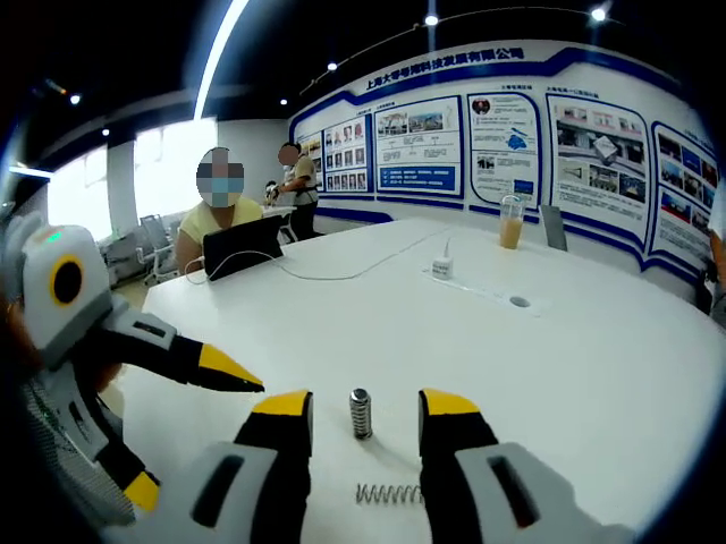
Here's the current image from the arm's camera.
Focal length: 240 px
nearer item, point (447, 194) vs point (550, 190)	point (550, 190)
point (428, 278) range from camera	0.5 m
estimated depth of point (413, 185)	2.4 m
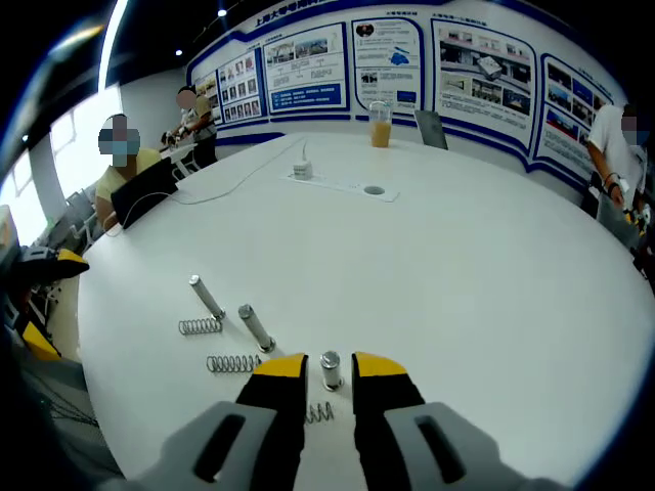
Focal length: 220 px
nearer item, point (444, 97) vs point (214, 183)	point (214, 183)
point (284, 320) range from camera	0.2 m
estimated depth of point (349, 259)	0.3 m
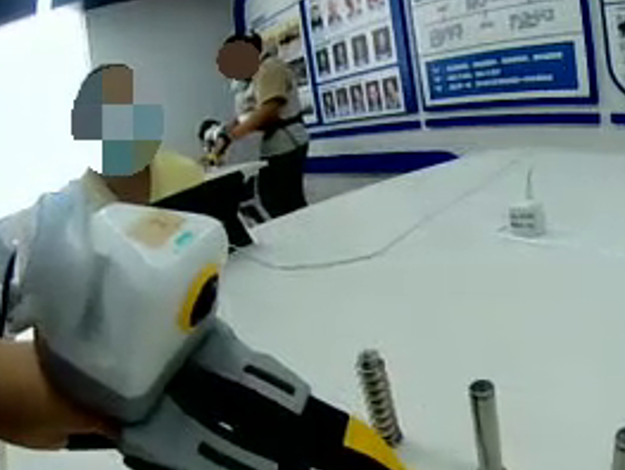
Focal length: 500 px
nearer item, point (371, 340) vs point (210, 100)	point (371, 340)
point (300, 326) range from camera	0.5 m
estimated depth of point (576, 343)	0.3 m
